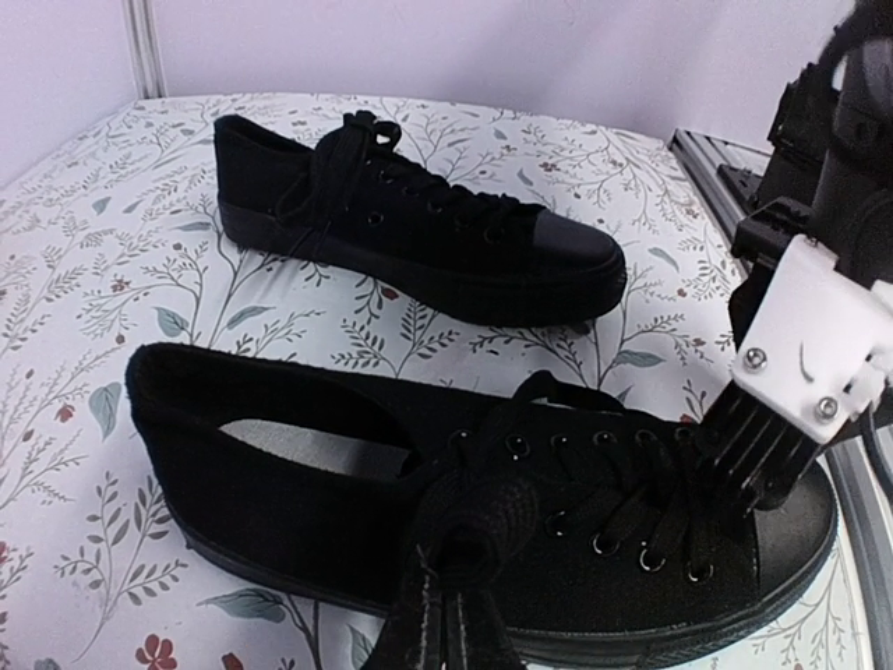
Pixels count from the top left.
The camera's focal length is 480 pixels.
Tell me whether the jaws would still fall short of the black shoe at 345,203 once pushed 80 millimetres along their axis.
yep
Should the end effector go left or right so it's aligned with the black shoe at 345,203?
left
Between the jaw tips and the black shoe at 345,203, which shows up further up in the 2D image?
the black shoe at 345,203
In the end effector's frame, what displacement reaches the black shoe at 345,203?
50 millimetres left / 44 millimetres up / 175 millimetres forward
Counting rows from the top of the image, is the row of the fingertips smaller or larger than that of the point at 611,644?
smaller
